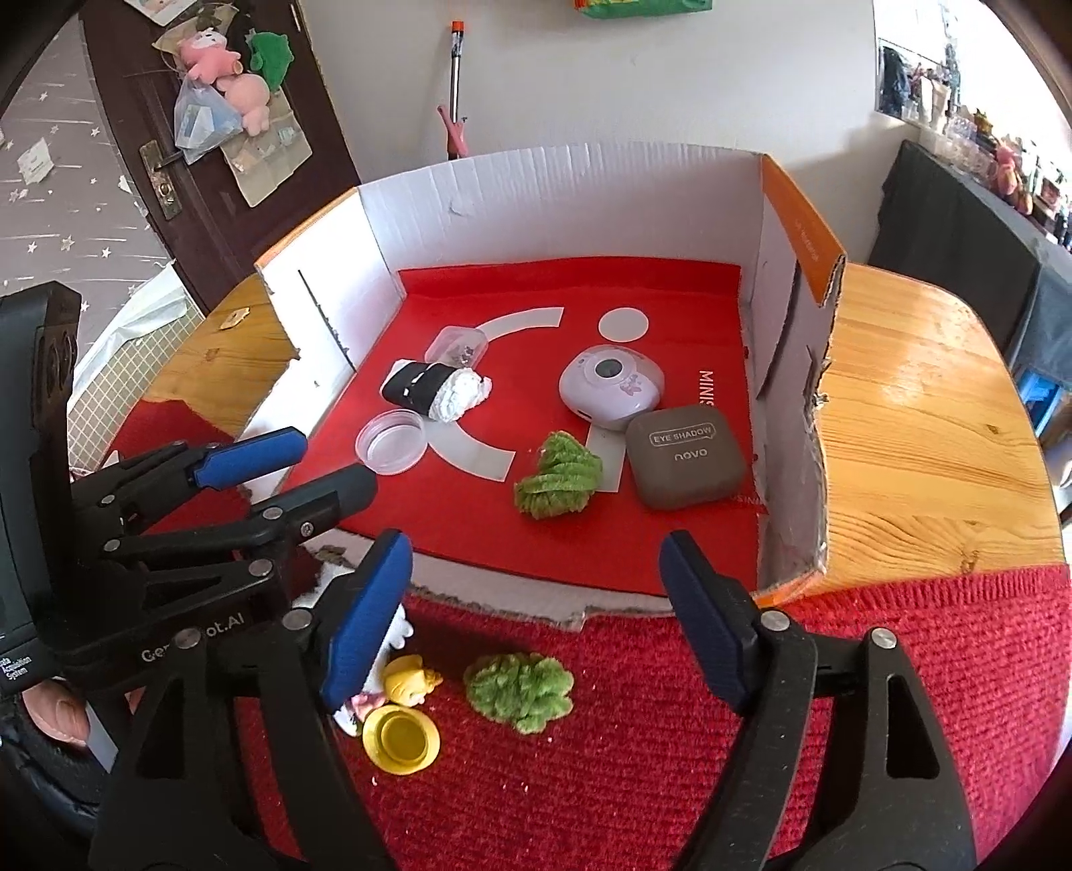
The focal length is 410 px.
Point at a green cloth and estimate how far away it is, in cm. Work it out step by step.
Pixel: (563, 485)
Edges: (534, 518), (583, 447)
Size in pixels = sqrt((583 - 534)^2 + (518 - 447)^2) = 86 px
Real size ≈ 3.7 cm
Depth = focal length * real size / size in pixels = 410 * 3.7 / 86 = 17.6 cm
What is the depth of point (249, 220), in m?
0.961
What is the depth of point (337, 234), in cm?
24.1
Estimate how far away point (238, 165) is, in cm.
81.9
